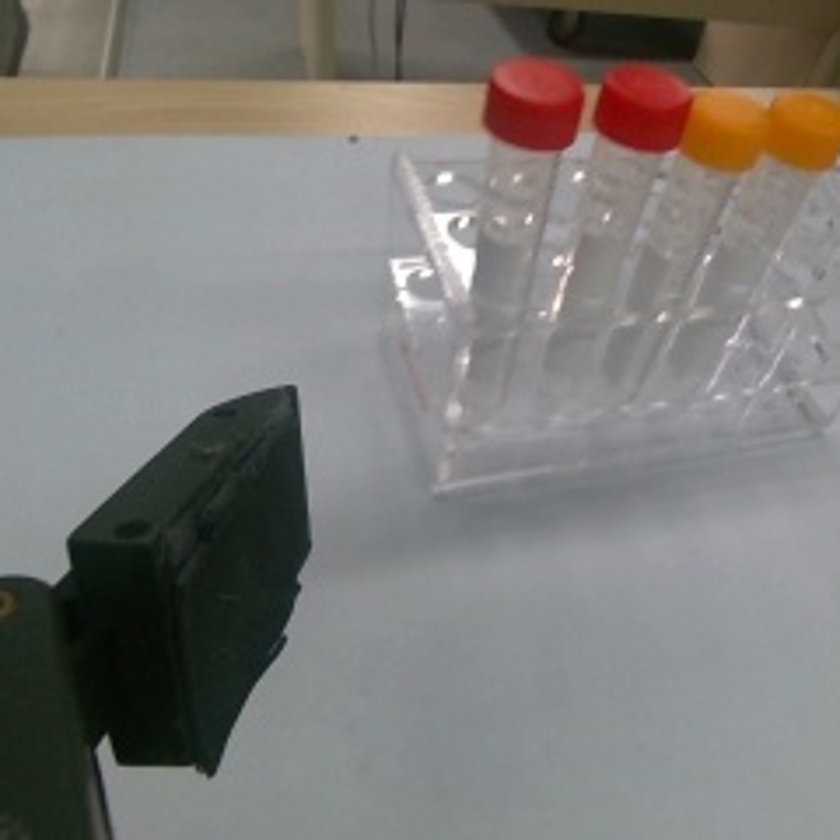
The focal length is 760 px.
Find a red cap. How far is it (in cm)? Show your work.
Pixel: (645, 103)
Opposite edges: (599, 93), (682, 121)
Apparent span = sqrt((682 - 599)**2 + (121 - 93)**2) = 88 px
True span ~ 1.9 cm
Depth = focal length * true span / apparent span = 760 * 1.9 / 88 = 16.4 cm
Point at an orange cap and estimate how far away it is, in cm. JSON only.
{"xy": [726, 131], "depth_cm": 17.5}
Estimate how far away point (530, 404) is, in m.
0.241
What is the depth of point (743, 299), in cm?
21.9
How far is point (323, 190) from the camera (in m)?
0.344
